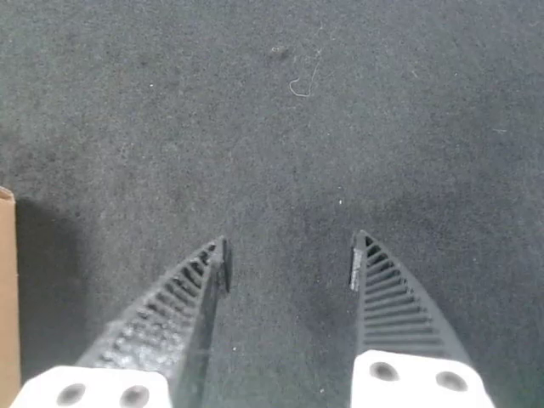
Of the spot at pixel (28, 66) and the spot at pixel (497, 367), the one farther from the camera is the spot at pixel (28, 66).
Seen from the camera, the spot at pixel (535, 82) lies at a depth of 7.0 in.
Relative to the camera, the spot at pixel (277, 119) sits at a depth of 7.1 in.
Measured from the camera, the spot at pixel (342, 178) is 6.8 in away.
